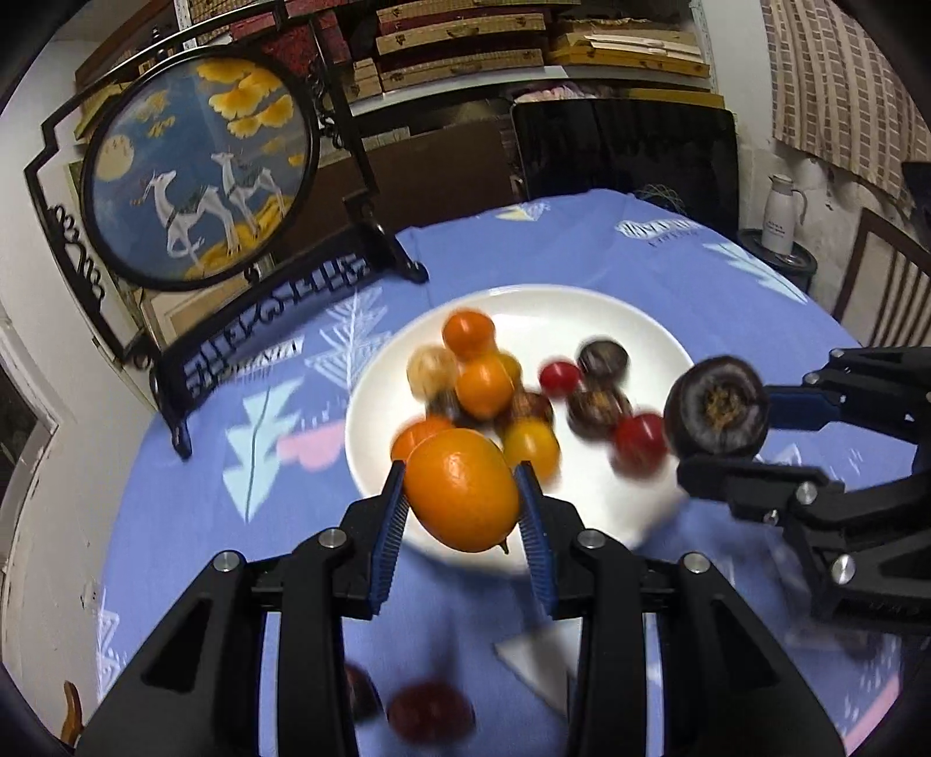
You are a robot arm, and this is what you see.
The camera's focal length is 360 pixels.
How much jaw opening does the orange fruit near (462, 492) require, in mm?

Maybe 31 millimeters.

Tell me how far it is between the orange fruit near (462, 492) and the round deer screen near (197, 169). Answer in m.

Just about 0.429 meters.

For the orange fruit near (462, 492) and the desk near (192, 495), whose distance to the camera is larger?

Probably the desk.

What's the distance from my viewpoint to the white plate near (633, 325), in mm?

Roughly 271 millimeters from the viewpoint.

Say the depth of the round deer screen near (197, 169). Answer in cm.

It's about 26.1 centimeters away.

